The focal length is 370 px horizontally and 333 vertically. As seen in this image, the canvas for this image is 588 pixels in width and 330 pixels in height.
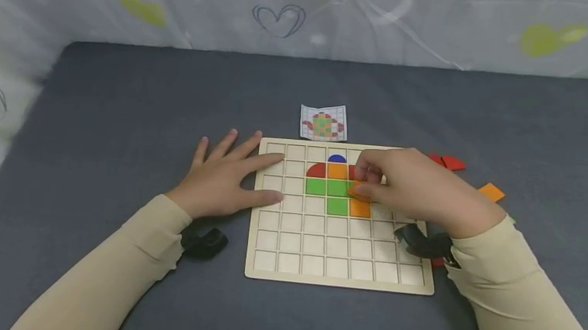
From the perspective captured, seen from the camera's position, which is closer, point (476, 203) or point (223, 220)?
point (476, 203)

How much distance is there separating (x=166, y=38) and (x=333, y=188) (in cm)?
39.3

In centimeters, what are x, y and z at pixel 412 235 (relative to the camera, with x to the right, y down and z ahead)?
(12.8, 8.6, 42.4)

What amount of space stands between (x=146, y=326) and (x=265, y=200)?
0.700 feet

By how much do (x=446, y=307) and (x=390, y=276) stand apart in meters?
0.069

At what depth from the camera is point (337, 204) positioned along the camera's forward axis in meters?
0.498

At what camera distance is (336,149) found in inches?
21.44

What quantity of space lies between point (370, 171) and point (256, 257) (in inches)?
7.29

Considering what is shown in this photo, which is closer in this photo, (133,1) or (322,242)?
(322,242)

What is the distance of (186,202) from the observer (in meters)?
0.412

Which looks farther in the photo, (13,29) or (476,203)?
(13,29)

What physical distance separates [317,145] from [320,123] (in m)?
0.044

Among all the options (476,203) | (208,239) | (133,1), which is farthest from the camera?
(133,1)

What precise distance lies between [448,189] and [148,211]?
1.046ft

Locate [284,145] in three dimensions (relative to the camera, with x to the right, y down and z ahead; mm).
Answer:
(-15, -32, 540)

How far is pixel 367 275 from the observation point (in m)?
0.455

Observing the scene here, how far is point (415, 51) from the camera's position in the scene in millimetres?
616

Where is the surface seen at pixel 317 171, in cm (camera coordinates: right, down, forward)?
(3.2, 1.0, 52.1)

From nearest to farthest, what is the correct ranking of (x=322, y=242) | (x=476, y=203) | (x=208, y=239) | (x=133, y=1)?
(x=476, y=203)
(x=208, y=239)
(x=322, y=242)
(x=133, y=1)

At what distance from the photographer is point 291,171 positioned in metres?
0.521

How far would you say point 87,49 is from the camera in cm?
61.2

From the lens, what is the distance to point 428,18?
54.8 cm

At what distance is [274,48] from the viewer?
0.620 metres
